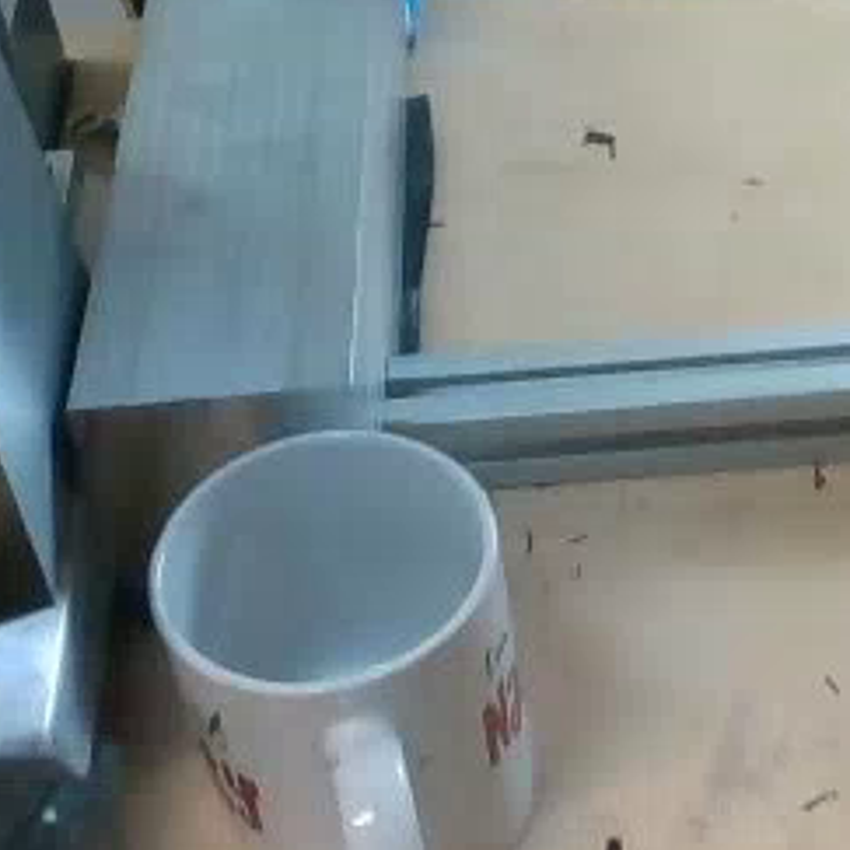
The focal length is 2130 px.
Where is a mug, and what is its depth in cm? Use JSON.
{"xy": [344, 638], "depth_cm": 55.4}
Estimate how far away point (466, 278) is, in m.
0.71
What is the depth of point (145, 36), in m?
0.69
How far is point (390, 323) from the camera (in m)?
0.66
